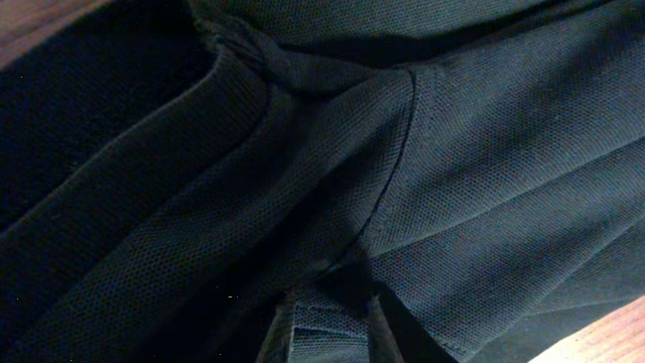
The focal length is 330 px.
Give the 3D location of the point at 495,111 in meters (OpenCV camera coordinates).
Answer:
(0.055, -0.023, 0.105)

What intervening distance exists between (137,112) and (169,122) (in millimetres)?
13

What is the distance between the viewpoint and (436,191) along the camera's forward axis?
0.099 m

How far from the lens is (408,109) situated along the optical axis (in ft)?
0.304

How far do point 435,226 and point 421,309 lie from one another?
0.092 feet

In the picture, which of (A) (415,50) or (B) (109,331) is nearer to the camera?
(B) (109,331)

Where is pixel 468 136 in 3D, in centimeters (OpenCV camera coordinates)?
(4.5, -1.4, 10.3)

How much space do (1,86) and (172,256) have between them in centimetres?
5.9

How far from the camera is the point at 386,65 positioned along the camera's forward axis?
103 mm

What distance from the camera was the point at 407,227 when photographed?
99 mm

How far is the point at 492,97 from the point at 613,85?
4.1 centimetres

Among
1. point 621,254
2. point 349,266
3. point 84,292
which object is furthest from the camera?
point 621,254

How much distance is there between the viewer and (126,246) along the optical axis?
78 millimetres

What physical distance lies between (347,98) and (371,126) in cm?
1.0

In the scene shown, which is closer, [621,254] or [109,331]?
[109,331]

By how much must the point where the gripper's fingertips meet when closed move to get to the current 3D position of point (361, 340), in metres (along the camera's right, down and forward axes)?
(0.012, 0.014, 0.003)

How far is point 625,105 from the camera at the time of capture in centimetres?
10.6

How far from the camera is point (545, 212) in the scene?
11.5 centimetres

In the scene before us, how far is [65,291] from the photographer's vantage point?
0.076m

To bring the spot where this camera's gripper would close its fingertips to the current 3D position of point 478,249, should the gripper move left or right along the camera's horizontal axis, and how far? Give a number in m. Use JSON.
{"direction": "right", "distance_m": 0.053}

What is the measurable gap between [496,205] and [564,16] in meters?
0.068

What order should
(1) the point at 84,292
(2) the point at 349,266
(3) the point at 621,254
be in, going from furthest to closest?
(3) the point at 621,254, (2) the point at 349,266, (1) the point at 84,292

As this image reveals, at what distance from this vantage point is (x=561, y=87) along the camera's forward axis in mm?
107

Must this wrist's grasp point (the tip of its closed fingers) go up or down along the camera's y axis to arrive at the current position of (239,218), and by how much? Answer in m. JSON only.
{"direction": "up", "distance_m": 0.024}

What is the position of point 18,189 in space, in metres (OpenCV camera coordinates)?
(-0.077, 0.002, 0.081)

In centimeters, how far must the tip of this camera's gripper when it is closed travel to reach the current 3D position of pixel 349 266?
1.2

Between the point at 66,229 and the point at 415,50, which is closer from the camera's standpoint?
the point at 66,229
